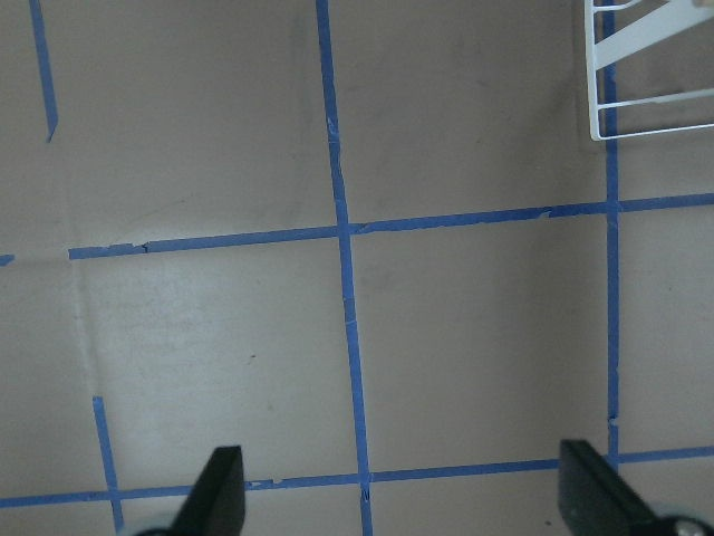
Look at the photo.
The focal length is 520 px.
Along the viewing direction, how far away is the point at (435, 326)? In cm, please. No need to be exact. 47
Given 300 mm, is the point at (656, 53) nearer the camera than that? No
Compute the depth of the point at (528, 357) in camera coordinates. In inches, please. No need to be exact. 19
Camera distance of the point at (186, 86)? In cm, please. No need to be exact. 44
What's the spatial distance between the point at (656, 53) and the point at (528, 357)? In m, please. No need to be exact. 0.28
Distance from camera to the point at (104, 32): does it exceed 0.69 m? No
